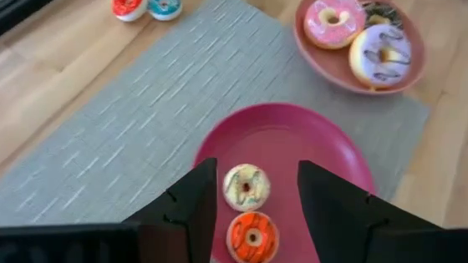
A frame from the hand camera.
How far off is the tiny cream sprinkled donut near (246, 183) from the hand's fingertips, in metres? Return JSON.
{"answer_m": 0.180}
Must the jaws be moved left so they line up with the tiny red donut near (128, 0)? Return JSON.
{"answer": true}
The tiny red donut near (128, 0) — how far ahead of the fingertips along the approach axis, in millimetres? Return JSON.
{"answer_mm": 304}
